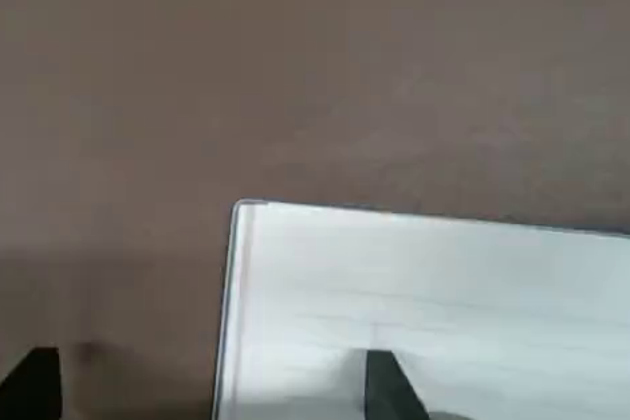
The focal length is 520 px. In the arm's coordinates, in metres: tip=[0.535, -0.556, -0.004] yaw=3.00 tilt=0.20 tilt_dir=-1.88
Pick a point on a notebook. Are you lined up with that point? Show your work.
Notebook: pixel (528, 332)
Going straight down, the gripper lands at: (216, 357)
Offset right in the picture ~ 0.090 m
Offset up in the picture ~ 0.010 m
Picture right, in the arm's axes = (cos(yaw), sin(yaw)) = (cos(3.00), sin(3.00)) = (-0.990, 0.141)
Picture up, in the arm's axes = (-sin(yaw), cos(yaw)) = (-0.141, -0.990)
Move = offset right * picture right + offset up * picture up = 0.090 * (-0.990, 0.141) + 0.010 * (-0.141, -0.990) = (-0.091, 0.003) m
New position = tip + move = (0.535, -0.556) + (-0.091, 0.003) = (0.444, -0.553) m
Length of the move = sqrt((-0.091)**2 + 0.003**2) = 0.091 m
Lined up (within 0.02 m)? 0.091 >= 0.02, so no
